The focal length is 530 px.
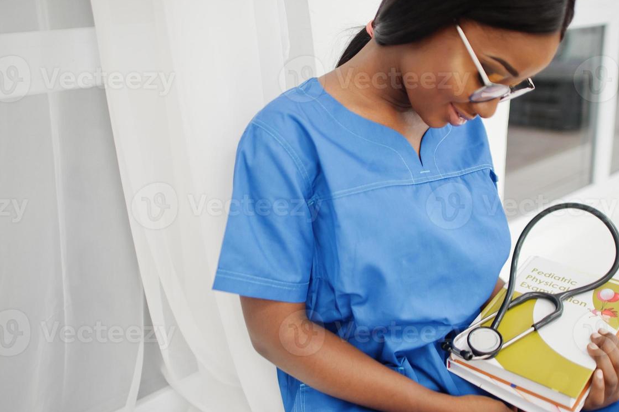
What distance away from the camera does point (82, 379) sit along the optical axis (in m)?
1.11

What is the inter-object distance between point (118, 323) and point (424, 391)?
651mm

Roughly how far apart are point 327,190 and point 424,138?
0.74ft

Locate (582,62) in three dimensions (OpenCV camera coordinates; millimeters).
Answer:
(1180, -621, 2246)

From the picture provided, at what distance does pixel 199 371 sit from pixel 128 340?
7.0 inches

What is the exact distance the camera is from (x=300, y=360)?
802mm

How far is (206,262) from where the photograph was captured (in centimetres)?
107

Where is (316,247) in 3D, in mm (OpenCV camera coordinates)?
(12, 64, 827)

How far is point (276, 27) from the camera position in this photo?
1.02 meters

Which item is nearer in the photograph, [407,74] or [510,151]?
[407,74]

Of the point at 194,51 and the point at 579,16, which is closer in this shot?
the point at 194,51

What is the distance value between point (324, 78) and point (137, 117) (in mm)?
354

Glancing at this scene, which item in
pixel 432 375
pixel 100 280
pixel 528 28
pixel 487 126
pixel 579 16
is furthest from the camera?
pixel 579 16

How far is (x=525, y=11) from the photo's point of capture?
678mm

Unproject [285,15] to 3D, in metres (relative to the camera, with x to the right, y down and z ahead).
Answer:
(-0.05, -0.37, 1.04)

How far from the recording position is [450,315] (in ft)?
2.89

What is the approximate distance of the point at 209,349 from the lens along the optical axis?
1131 mm

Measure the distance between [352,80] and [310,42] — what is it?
0.89 feet

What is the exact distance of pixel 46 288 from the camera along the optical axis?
100 cm

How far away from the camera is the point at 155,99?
1.00 metres

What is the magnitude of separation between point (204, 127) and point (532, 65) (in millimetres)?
553

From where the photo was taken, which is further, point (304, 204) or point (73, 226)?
point (73, 226)

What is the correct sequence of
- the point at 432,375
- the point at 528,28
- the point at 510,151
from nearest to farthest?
the point at 528,28
the point at 432,375
the point at 510,151
